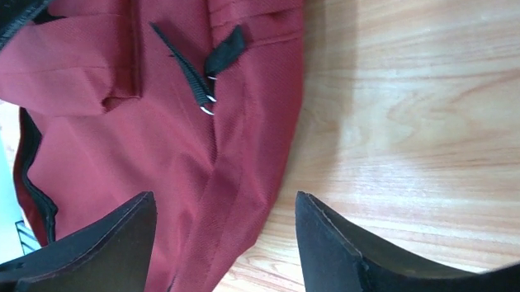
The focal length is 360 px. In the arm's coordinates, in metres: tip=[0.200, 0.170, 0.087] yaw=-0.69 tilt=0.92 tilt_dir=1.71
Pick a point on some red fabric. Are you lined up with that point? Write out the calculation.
Red fabric: pixel (86, 69)
Spot straight below the gripper: (262, 180)
Gap right in the image ≈ -0.078 m
Gap up in the image ≈ 0.052 m
Image right, in the arm's axes = (cos(yaw), sin(yaw)) = (cos(-0.69), sin(-0.69)) = (0.771, -0.637)
Image up, in the arm's axes = (-sin(yaw), cos(yaw)) = (0.637, 0.771)
Move = gap right * image right + gap up * image up = -0.078 * (0.771, -0.637) + 0.052 * (0.637, 0.771) = (-0.027, 0.090) m
Target = tip + move = (0.200, 0.170) + (-0.027, 0.090) = (0.173, 0.260) m
Distance to move = sqrt((-0.027)^2 + 0.090^2) = 0.094 m
Lined up (within 0.02 m)? 0.094 >= 0.02, so no
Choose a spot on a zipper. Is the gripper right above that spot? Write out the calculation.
Zipper: pixel (47, 214)
Spot straight below the gripper: (262, 180)
Gap right in the image ≈ -0.248 m
Gap up in the image ≈ -0.093 m
Image right, in the arm's axes = (cos(yaw), sin(yaw)) = (cos(-0.69), sin(-0.69)) = (0.771, -0.637)
Image up, in the arm's axes = (-sin(yaw), cos(yaw)) = (0.637, 0.771)
Move = gap right * image right + gap up * image up = -0.248 * (0.771, -0.637) + (-0.093) * (0.637, 0.771) = (-0.250, 0.086) m
Target = tip + move = (0.200, 0.170) + (-0.250, 0.086) = (-0.050, 0.256) m
Distance to move = sqrt((-0.250)^2 + 0.086^2) = 0.264 m
Lined up (within 0.02 m)? 0.264 >= 0.02, so no
